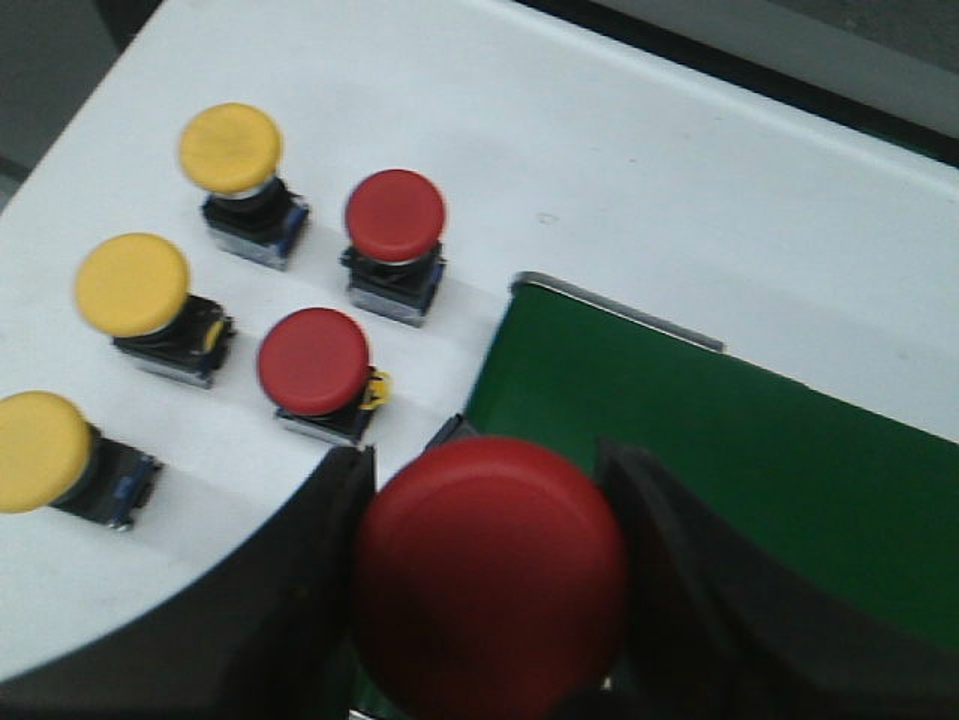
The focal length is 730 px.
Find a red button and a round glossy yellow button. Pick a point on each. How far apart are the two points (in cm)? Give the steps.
Red button: at (315, 353), depth ≈ 24.9 cm
Round glossy yellow button: at (45, 434), depth ≈ 23.2 cm
Gap across the image ≈ 8.4 cm
Depth gap = 24.9 - 23.2 = 1.7 cm
Distance = √(gap across the image² + depth gap²) = √(8.4² + 1.7²) = 8.6 cm
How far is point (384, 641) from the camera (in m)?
0.10
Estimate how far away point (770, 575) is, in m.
0.08
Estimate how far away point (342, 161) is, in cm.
36.1
